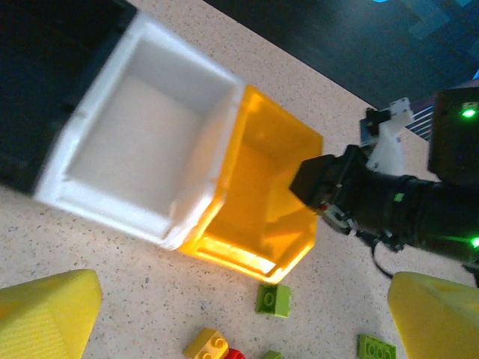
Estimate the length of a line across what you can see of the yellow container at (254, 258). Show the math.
Actual size: about 18.2 cm
Opposite edges: (236, 270), (298, 120)
Size in pixels = sqrt((298 - 236)^2 + (270 - 120)^2) = 162 px
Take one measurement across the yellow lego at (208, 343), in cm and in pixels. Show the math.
Actual size: about 3.6 cm
Opposite edges: (190, 343), (227, 343)
Size in pixels = 227 - 190 = 37 px
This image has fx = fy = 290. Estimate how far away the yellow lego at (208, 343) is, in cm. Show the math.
Distance = focal length * actual size / size in pixels = 290 * 3.6 / 37 = 28.2 cm
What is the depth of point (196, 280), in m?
0.302
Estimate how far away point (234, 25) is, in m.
0.459
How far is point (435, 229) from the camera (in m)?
0.205
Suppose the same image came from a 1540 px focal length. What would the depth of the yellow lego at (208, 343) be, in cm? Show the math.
Distance = focal length * actual size / size in pixels = 1540 * 3.6 / 37 = 149.8 cm
